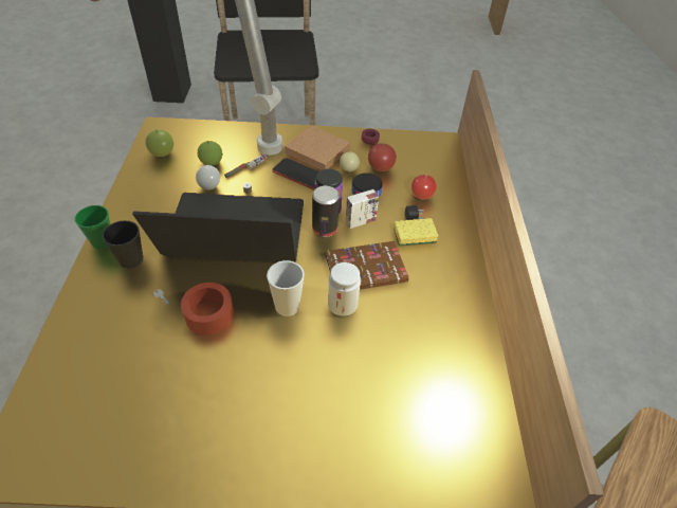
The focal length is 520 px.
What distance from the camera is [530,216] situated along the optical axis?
2.331 meters

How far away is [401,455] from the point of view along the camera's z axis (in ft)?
3.198

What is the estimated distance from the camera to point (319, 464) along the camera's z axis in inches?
37.74

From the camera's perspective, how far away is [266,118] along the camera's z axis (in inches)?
58.22

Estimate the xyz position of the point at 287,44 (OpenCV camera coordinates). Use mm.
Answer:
(-231, -940, 2351)

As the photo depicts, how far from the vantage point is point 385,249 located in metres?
1.301

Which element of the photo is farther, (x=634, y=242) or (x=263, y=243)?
(x=634, y=242)

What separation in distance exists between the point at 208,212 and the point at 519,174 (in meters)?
1.703

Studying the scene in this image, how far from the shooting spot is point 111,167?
244.5 centimetres

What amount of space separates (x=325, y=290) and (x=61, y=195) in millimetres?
1644

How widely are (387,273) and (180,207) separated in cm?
57.6

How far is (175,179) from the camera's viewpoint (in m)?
1.472

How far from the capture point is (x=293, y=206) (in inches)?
55.02

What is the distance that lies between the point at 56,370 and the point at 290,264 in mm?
522

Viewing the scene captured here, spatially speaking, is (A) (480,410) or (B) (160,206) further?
(B) (160,206)

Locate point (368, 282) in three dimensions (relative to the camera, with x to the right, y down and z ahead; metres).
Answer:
(0.071, 0.066, 1.229)

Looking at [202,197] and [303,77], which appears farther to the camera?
[303,77]
